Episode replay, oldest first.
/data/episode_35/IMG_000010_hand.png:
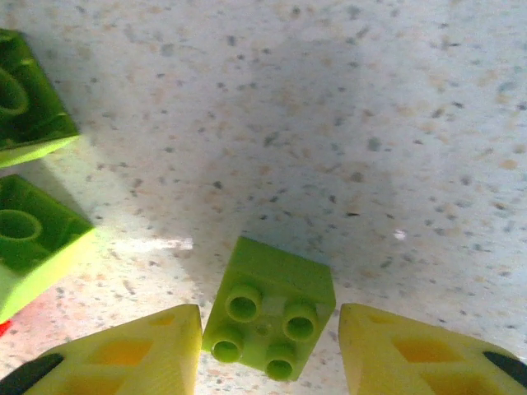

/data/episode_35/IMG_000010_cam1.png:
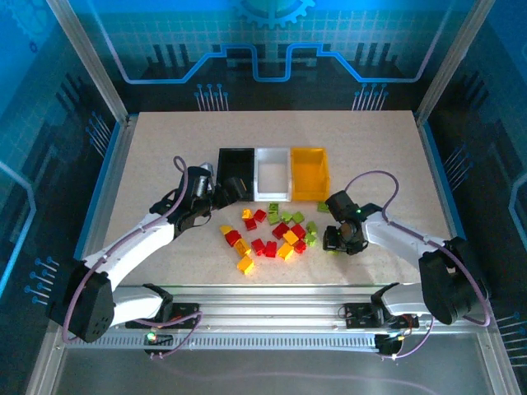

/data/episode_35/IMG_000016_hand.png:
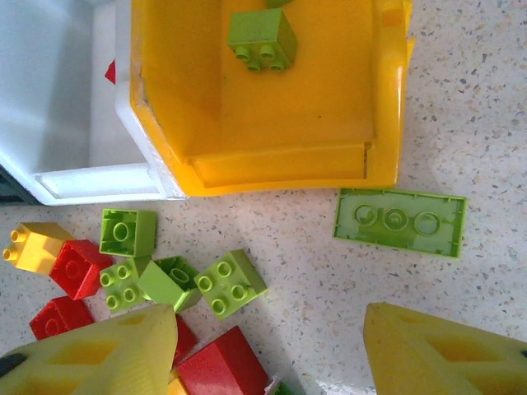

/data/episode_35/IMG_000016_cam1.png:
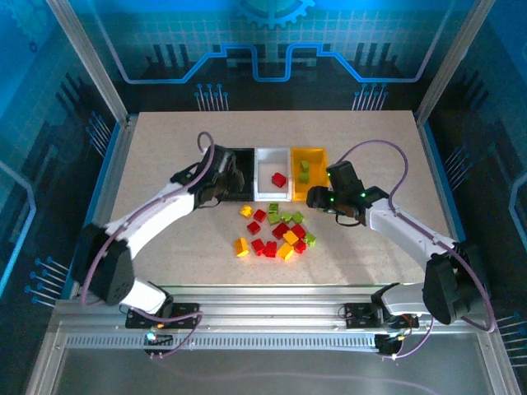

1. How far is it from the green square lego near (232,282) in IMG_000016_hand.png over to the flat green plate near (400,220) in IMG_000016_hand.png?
The distance of the green square lego near (232,282) in IMG_000016_hand.png from the flat green plate near (400,220) in IMG_000016_hand.png is about 4.0 inches.
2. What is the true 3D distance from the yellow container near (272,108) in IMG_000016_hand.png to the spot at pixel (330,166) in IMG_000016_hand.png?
The Euclidean distance from the yellow container near (272,108) in IMG_000016_hand.png to the spot at pixel (330,166) in IMG_000016_hand.png measures 2.8 inches.
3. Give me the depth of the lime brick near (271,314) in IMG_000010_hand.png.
The z-distance from the camera to the lime brick near (271,314) in IMG_000010_hand.png is 3.5 inches.
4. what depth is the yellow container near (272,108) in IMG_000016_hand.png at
The yellow container near (272,108) in IMG_000016_hand.png has a depth from the camera of 8.2 inches.
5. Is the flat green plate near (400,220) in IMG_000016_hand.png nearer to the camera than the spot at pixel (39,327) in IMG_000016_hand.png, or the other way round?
Between the spot at pixel (39,327) in IMG_000016_hand.png and the flat green plate near (400,220) in IMG_000016_hand.png, the one closer to the camera is the flat green plate near (400,220) in IMG_000016_hand.png.
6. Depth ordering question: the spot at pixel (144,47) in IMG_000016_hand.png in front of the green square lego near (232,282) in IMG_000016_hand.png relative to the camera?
Yes.
